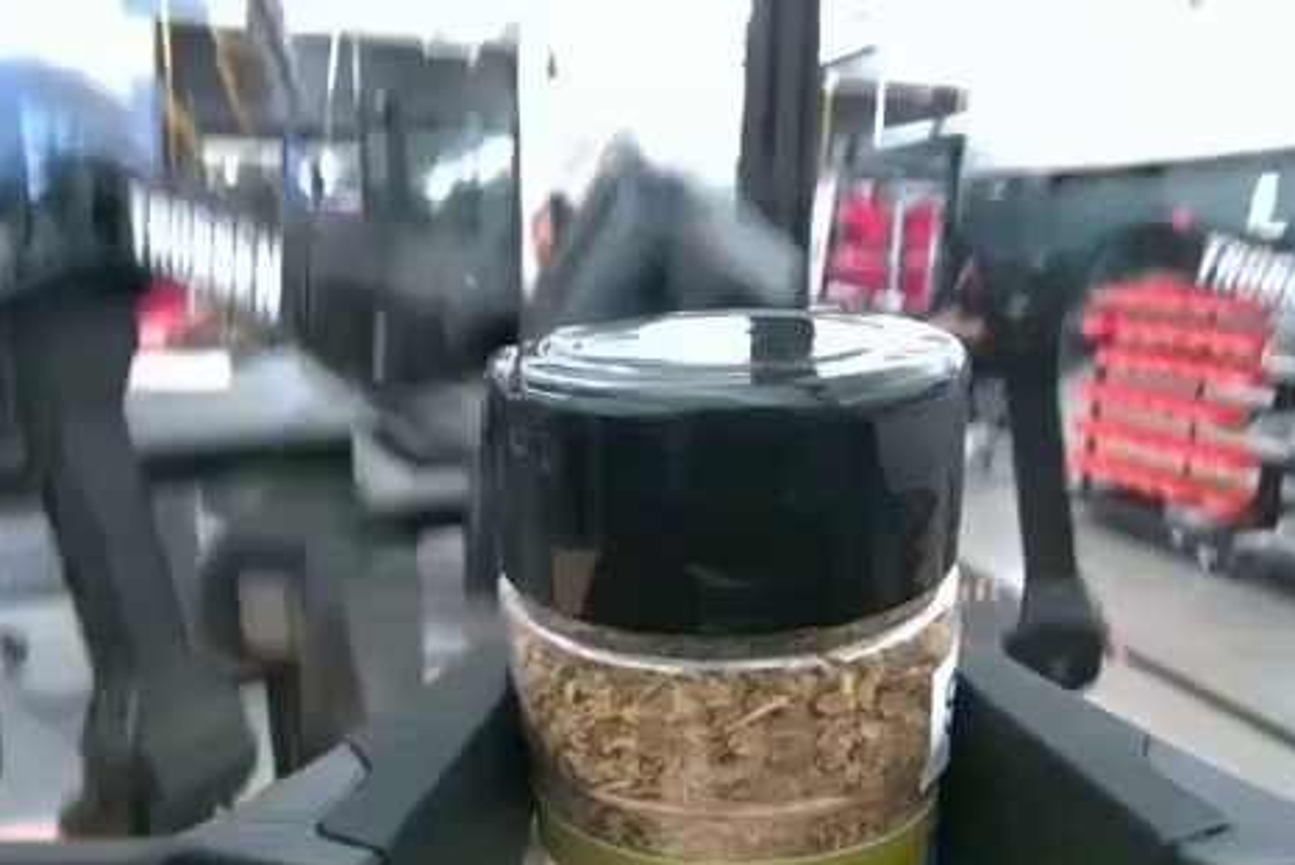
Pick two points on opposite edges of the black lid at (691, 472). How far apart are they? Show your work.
True span ~ 3.8 cm
Edges: (498, 472), (960, 472)
Apparent span = 960 - 498 = 462 px
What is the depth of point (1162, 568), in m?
3.525
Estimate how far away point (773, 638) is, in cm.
7.0
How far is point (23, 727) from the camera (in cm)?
223.8
